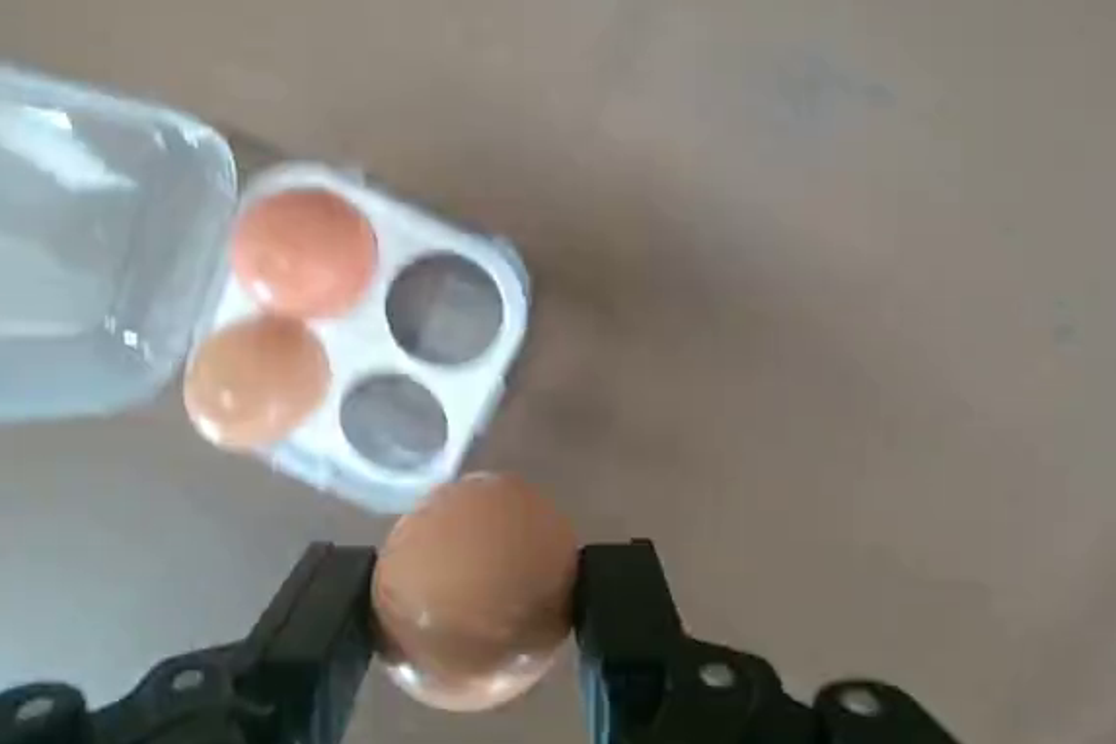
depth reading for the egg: 0.118 metres
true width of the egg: 0.033 metres
